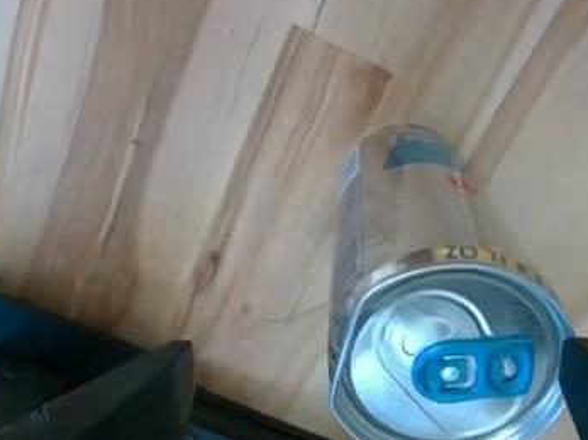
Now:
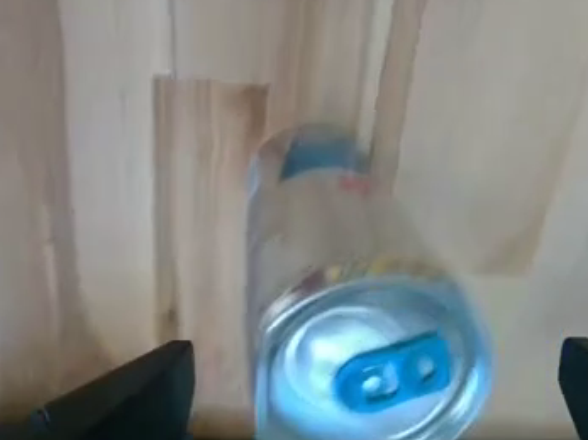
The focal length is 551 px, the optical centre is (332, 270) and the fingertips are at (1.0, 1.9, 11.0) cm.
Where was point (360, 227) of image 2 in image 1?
[468, 223]
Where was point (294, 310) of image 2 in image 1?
[396, 280]
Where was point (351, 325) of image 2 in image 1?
[447, 309]
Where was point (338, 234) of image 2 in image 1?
[447, 221]
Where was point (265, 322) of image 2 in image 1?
[363, 285]
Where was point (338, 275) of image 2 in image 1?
[446, 255]
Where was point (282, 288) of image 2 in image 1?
[385, 250]
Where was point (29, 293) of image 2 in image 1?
[95, 185]
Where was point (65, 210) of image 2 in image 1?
[160, 117]
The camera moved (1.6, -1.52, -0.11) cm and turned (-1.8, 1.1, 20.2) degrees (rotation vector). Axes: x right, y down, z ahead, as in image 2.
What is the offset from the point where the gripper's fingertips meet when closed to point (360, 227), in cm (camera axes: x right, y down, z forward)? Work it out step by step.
Same point in image 1: (468, 223)
Lens distortion: small
Without the rotation = (468, 223) rotated by (1.8, -1.1, -20.2) degrees = (430, 164)
Shift in x = 430 - 360 = 70 px
Pixels from centre = 430 - 332 = 98 px
Depth = (focal length * move right - pixels from centre * move ahead) / shift = (551 * 1.6 - 98 * (-0.11)) / 70 = (881.6 - (-10.78)) / 70 = 892.38 / 70 = 12.7 cm
Right of the camera = (x - centre x) * depth / focal length = (360 - 332) * 12.7 / 551 = 0.6 cm
Down from the camera = (y - centre y) * depth / focal length = (227 - 270) * 12.7 / 551 = -1.0 cm
Offset = (right, down, depth) - fingertips = (0.6, -1.0, 12.7) - (1.0, 1.9, 11.0) = (-0.4, -2.9, 1.7) cm
Would closing now pinch that exact spot? no
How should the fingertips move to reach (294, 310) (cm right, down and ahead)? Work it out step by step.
Same point in image 1: (396, 280)
Lens distortion: small
Without the rotation = (396, 280) rotated by (1.8, -1.1, -20.2) degrees = (382, 242)
Shift in x = 382 - 294 = 88 px
Pixels from centre = 382 - 332 = 50 px
Depth = (focal length * move right - pixels from centre * move ahead) / shift = (551 * 1.6 - 50 * (-0.11)) / 88 = (881.6 - (-5.5)) / 88 = 887.1 / 88 = 10.1 cm
Right of the camera = (x - centre x) * depth / focal length = (294 - 332) * 10.1 / 551 = -0.7 cm
Down from the camera = (y - centre y) * depth / focal length = (310 - 270) * 10.1 / 551 = 0.7 cm
Offset = (right, down, depth) - fingertips = (-0.7, 0.7, 10.1) - (1.0, 1.9, 11.0) = (-1.7, -1.2, -0.9) cm
Would closing now pinch that exact spot? maybe
